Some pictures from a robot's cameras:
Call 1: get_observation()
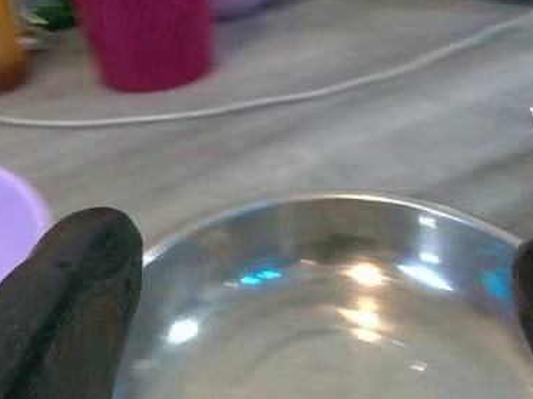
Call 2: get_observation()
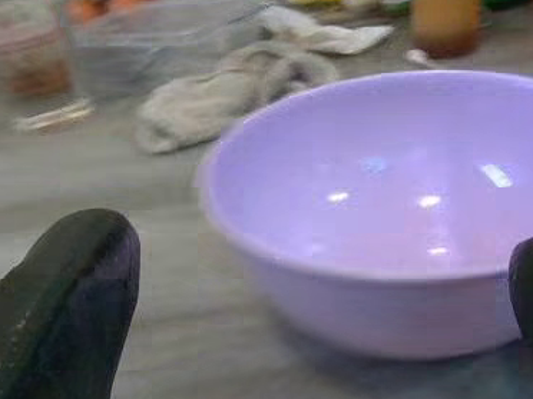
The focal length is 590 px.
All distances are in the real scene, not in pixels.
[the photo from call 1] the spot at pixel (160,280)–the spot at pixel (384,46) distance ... 12 in
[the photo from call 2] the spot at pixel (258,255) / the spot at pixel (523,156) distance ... 5 in
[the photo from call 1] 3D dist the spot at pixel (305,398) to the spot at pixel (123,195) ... 6 in
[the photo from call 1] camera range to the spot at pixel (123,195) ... 12 in
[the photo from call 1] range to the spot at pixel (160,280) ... 8 in
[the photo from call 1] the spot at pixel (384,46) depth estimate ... 17 in
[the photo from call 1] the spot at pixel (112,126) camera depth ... 14 in
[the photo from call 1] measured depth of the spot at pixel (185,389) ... 7 in
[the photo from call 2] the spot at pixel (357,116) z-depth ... 10 in
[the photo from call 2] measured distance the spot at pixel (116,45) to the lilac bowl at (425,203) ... 12 in
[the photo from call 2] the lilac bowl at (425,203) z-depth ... 9 in
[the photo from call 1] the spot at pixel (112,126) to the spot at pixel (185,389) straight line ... 8 in
